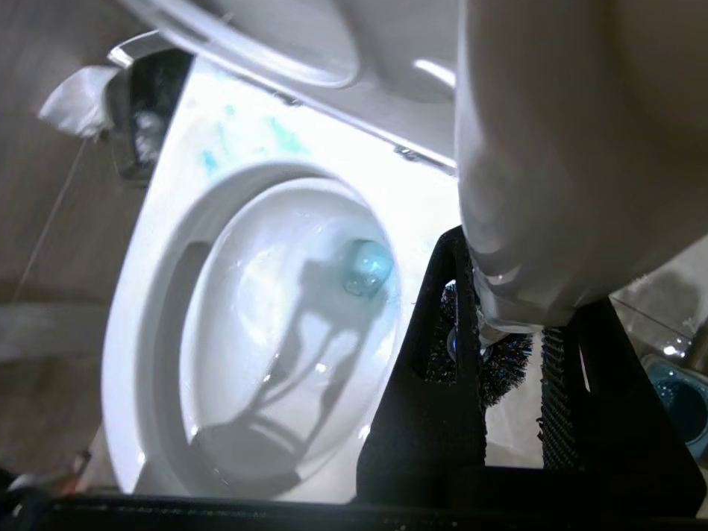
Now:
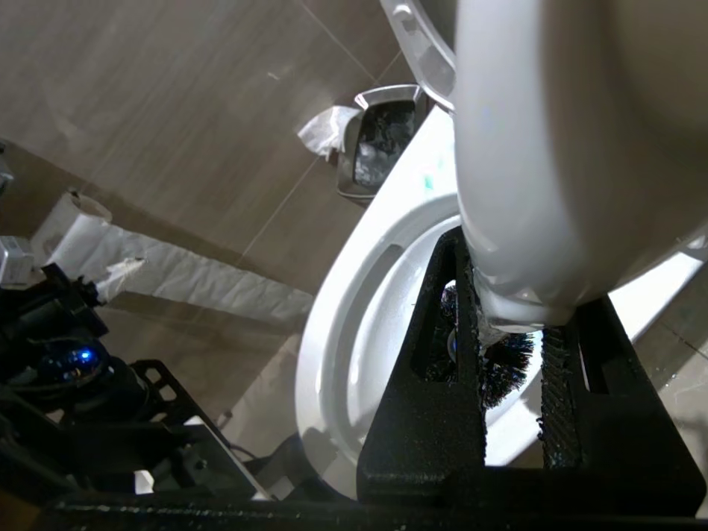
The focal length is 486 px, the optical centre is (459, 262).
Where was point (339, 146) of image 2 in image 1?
[105, 121]
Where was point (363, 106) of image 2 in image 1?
[122, 63]
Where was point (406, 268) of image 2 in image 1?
[223, 266]
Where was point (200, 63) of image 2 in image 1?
out of view
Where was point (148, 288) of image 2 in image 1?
out of view
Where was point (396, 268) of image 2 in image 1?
[209, 267]
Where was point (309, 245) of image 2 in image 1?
[118, 247]
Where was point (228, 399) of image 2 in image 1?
[77, 442]
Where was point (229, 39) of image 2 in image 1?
out of view
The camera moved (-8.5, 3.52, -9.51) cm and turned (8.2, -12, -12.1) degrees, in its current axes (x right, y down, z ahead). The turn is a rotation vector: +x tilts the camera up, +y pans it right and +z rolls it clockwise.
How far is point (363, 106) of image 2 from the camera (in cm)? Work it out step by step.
In image 1: (122, 63)
Lens distortion: small
Corrected for the turn = (122, 63) rotated by (-8.2, 12, 12.1) degrees = (301, 109)
Disparity in x = 301 - 363 = -62 px
Pixels from centre = 301 - 459 = -158 px
Depth = (focal length × move right - pixels from centre × move ahead) / disparity = (486 × (-8.5) - (-158) × (-9.51)) / (-62) = (-4131 - 1502.58) / (-62) = -5633.58 / (-62) = 90.9 cm
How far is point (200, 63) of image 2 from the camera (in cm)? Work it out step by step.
In image 1: out of view, so can't triangulate
Estimated depth ≈ 71.9 cm
